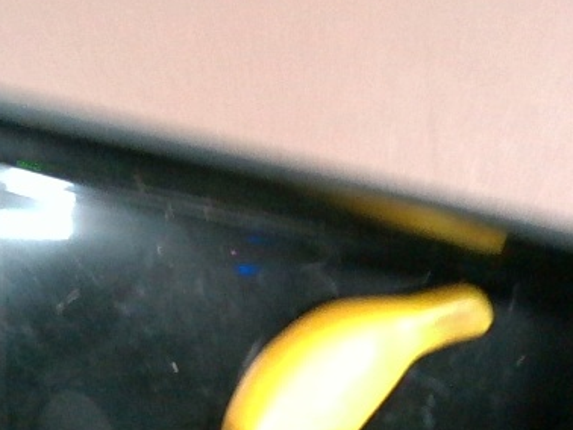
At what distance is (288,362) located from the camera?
164 millimetres

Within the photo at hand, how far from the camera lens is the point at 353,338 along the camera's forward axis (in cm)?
16.7

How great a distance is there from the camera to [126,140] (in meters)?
0.20

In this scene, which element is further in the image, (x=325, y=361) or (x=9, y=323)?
(x=9, y=323)

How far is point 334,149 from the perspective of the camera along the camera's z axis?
20.4cm

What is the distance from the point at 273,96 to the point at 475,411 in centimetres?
13.0

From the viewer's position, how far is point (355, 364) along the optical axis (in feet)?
0.54

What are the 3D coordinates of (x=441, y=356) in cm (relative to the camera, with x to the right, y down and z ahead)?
(5.4, 5.0, 20.1)

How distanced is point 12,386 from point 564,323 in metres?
0.19

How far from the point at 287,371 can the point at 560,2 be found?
6.17 inches

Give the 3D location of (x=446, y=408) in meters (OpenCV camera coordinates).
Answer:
(0.056, 0.068, 0.201)

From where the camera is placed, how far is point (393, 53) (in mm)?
206

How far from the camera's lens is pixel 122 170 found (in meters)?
0.20

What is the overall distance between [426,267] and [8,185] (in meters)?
0.14

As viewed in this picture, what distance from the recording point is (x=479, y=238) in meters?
0.20

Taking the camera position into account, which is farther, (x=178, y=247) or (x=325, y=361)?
(x=178, y=247)

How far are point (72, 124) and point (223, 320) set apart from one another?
0.274 ft

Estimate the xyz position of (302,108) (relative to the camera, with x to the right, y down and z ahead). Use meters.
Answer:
(0.005, -0.036, 0.205)

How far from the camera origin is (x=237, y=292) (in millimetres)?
201
